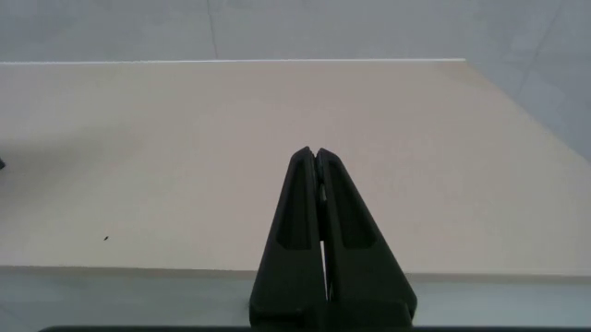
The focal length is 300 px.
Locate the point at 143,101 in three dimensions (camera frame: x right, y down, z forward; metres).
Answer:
(-0.262, -0.112, 0.528)

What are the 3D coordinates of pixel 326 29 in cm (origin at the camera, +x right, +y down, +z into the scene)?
(7.8, -32.2, 71.0)

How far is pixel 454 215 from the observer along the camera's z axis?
0.358 meters

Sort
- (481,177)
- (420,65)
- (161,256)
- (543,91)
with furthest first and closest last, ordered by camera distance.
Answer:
(543,91) → (420,65) → (481,177) → (161,256)

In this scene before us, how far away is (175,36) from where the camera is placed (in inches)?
28.29

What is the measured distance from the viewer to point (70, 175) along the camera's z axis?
399 millimetres

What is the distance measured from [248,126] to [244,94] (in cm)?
9.8

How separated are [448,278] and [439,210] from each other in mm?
82

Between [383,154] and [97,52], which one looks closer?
[383,154]

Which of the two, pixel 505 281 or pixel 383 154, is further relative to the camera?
pixel 383 154

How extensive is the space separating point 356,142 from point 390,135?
0.057 meters

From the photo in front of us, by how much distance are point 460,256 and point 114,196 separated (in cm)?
40.8

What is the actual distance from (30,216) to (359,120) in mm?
457

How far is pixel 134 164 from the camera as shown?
411mm

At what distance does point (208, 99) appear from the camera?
0.532 metres

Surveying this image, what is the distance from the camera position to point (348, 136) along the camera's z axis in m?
0.459

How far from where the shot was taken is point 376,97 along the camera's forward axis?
54.3cm

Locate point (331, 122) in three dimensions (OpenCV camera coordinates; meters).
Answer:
(0.060, -0.070, 0.485)

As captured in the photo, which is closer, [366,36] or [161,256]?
[161,256]

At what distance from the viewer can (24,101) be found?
1.771 ft

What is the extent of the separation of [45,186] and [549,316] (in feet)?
2.102

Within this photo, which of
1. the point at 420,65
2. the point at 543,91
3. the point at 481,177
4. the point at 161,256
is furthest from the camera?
the point at 543,91

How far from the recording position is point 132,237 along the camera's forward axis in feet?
1.088
